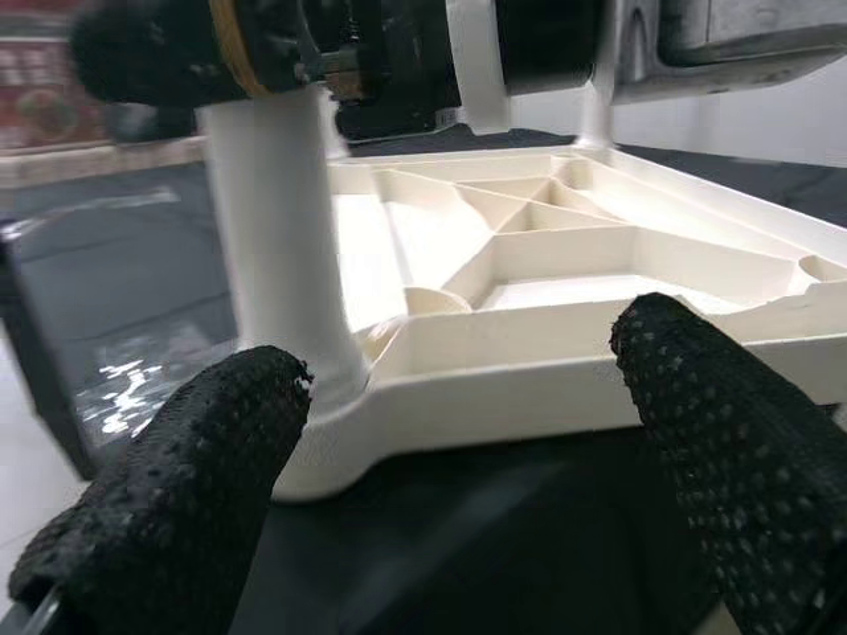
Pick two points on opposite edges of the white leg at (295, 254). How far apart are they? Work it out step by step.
Real size: about 3.4 cm
Endpoints: (228, 266), (335, 248)
Size in the image = sqrt((335 - 228)^2 + (266 - 248)^2) = 109 px
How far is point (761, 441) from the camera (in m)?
0.063
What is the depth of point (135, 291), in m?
0.373
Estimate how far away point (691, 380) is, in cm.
7.5
